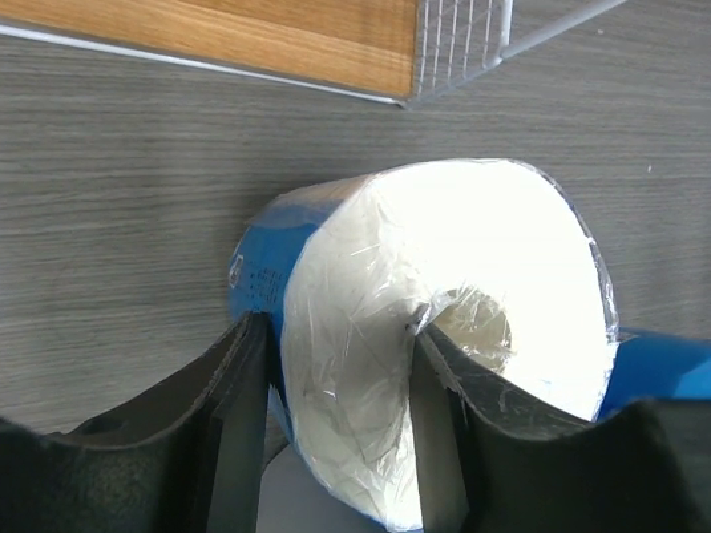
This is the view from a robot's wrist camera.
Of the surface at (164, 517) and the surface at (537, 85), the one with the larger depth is the surface at (537, 85).
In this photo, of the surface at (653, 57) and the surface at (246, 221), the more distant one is the surface at (653, 57).
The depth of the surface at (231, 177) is 9 inches.
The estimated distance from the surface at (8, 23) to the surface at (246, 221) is 5 inches.
